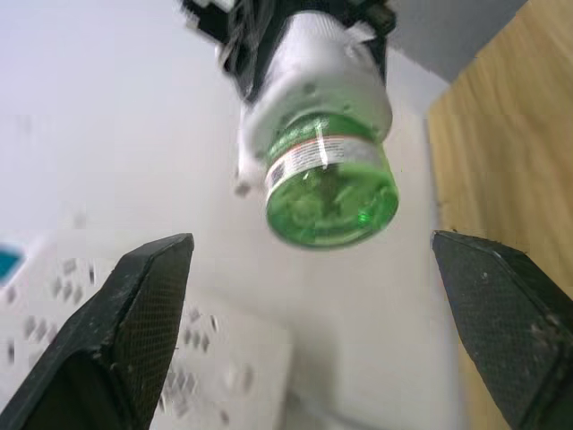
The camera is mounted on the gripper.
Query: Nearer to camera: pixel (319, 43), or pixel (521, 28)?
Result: pixel (319, 43)
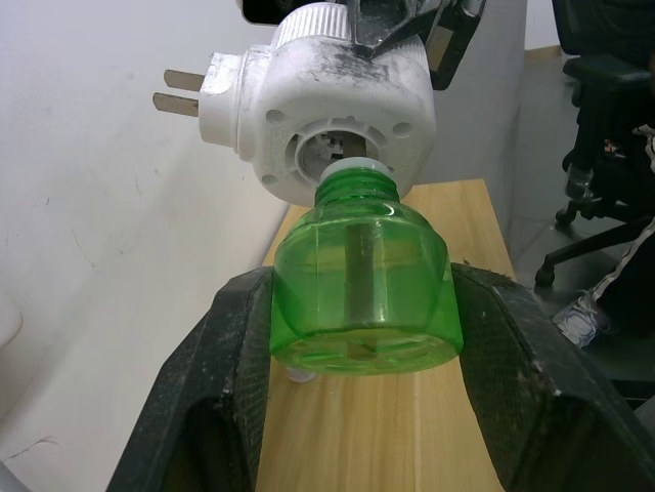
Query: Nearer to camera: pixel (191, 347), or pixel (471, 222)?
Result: pixel (191, 347)
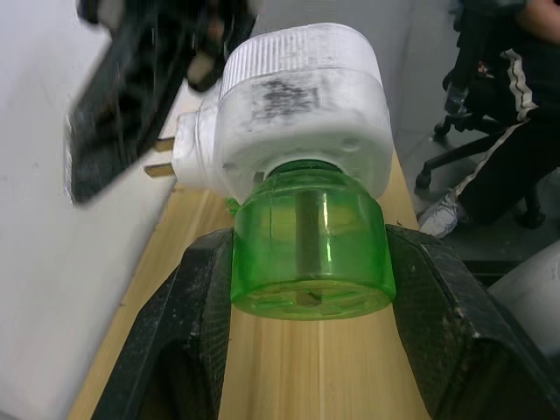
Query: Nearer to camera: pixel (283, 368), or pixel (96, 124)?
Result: pixel (96, 124)
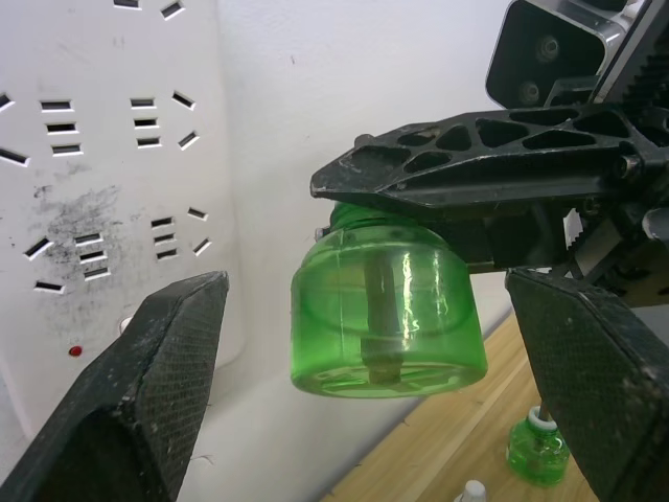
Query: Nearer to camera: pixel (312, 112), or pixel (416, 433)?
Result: pixel (312, 112)
